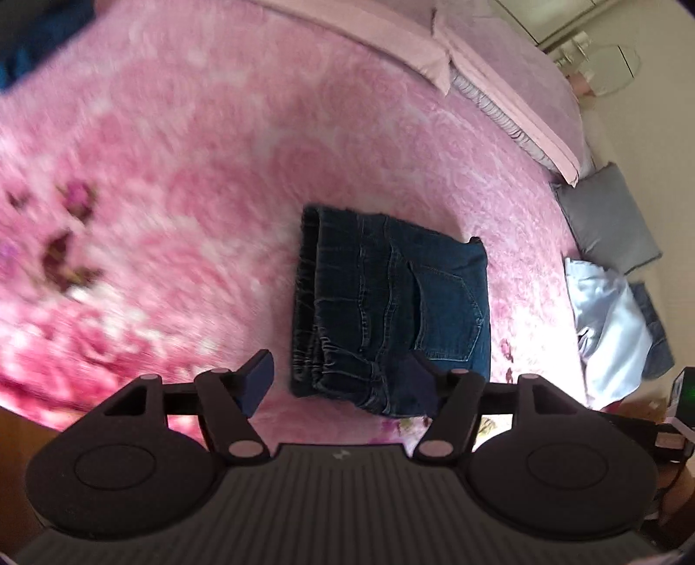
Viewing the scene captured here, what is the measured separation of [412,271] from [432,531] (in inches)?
12.94

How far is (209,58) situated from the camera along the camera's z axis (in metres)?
0.355

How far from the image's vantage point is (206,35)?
363mm

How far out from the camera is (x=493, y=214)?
2.060 feet

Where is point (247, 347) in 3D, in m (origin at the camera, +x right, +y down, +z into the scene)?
(-0.084, 0.060, 0.276)

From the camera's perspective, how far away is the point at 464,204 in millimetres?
574

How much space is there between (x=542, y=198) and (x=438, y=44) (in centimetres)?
58.0

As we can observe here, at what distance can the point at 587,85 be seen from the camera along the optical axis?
4.000 feet

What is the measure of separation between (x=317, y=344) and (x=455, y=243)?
26.4cm

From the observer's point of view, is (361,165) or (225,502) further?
(361,165)

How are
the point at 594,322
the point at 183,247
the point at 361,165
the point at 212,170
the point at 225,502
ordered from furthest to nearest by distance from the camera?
the point at 594,322, the point at 361,165, the point at 212,170, the point at 183,247, the point at 225,502

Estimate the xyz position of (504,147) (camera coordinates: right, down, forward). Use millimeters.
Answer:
(473, -380, 794)

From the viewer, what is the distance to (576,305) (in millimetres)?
763

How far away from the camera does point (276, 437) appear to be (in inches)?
10.34

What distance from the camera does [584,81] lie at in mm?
1213

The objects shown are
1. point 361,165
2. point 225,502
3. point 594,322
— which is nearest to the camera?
point 225,502

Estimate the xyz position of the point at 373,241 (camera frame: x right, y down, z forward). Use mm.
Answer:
(33, -39, 332)

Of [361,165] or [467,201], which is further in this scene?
[467,201]

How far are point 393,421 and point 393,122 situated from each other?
48.3 cm

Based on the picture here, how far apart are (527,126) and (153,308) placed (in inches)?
40.03

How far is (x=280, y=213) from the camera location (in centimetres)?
34.0

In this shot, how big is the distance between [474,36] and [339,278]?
28.48 inches

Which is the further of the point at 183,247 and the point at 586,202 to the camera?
the point at 586,202
